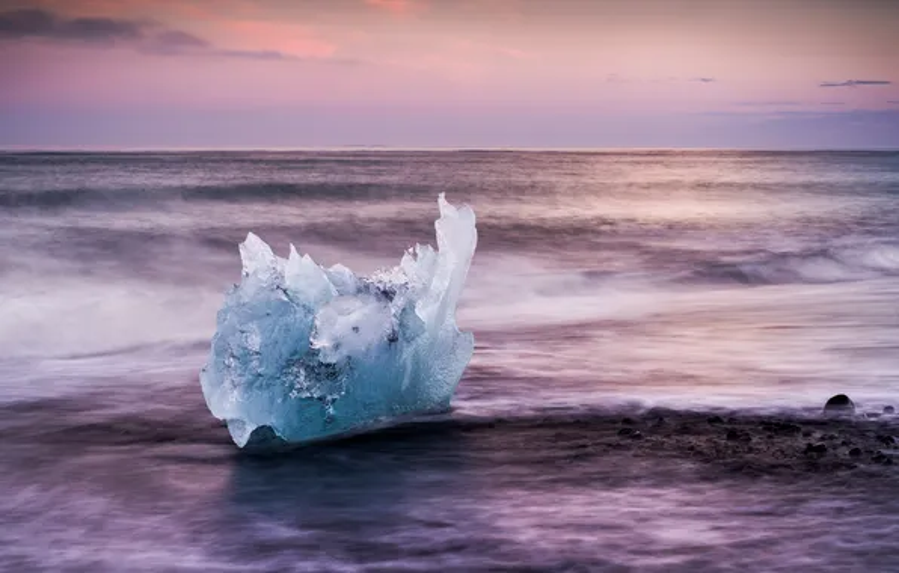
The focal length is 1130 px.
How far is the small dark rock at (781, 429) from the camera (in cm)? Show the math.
Endpoints: (761, 428), (801, 428)
True size ≈ 26.2 cm
Apparent size = 801 − 761 = 40 px
Depth = focal length × true size / apparent size = 1130 × 26.2 / 40 = 740.1 cm
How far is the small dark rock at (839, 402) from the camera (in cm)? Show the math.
Endpoints: (823, 406), (855, 407)
True size ≈ 22.1 cm
Apparent size = √((855 − 823)² + (407 − 406)²) = 32 px
Depth = focal length × true size / apparent size = 1130 × 22.1 / 32 = 780.4 cm
